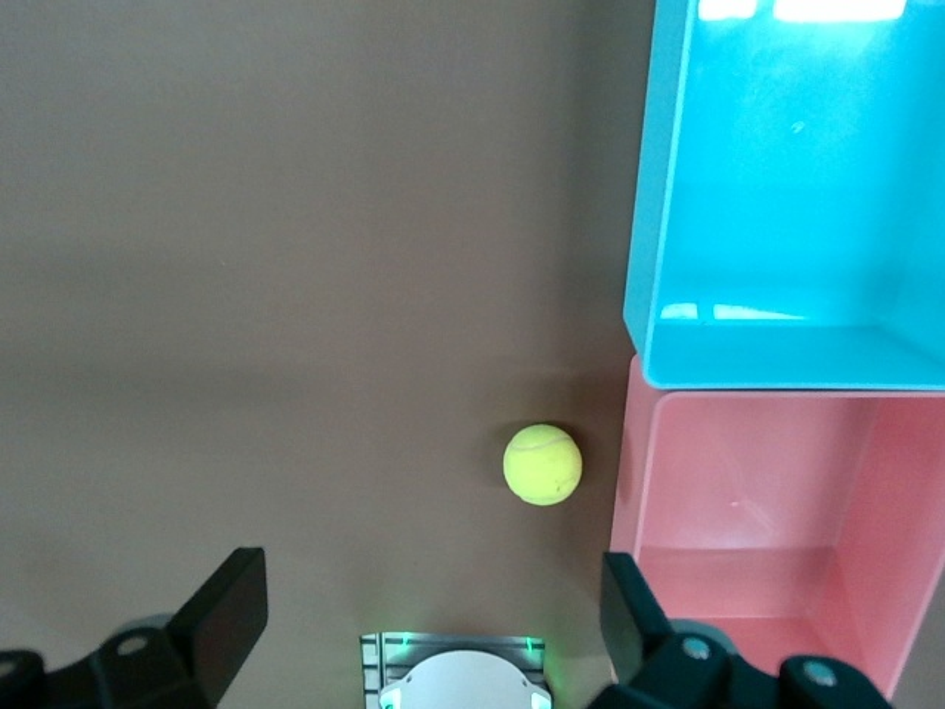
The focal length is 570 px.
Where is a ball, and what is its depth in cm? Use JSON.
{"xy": [542, 464], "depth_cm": 46.6}
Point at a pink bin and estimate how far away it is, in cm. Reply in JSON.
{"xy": [768, 517], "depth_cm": 53.7}
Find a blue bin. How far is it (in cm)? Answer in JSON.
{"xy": [657, 194], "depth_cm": 34.4}
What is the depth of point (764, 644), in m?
0.550
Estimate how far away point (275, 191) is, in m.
0.433
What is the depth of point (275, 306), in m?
0.466
